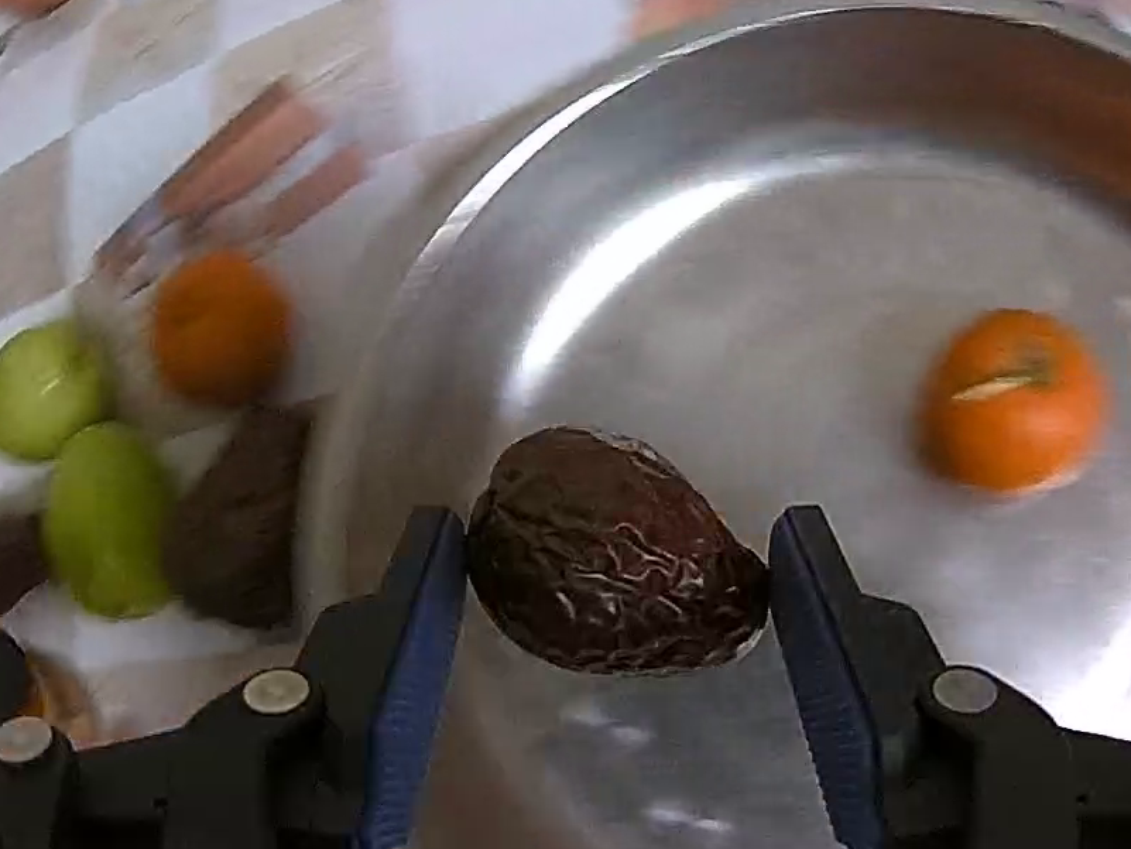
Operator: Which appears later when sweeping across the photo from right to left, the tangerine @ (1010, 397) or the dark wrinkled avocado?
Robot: the dark wrinkled avocado
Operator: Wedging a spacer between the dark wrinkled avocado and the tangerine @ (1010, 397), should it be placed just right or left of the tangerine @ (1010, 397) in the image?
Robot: left
